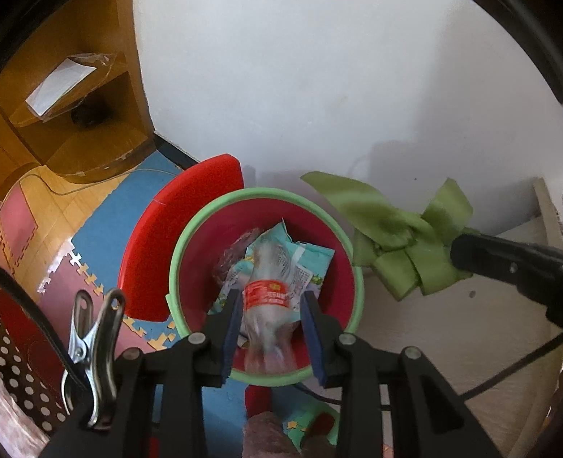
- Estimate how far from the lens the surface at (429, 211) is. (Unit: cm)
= 9.7
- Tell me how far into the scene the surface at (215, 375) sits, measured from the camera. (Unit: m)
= 0.065
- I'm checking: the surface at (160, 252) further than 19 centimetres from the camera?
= Yep.
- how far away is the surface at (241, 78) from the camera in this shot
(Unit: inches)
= 13.2
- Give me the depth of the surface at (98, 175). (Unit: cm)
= 63.0
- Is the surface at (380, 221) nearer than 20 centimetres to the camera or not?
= Yep.
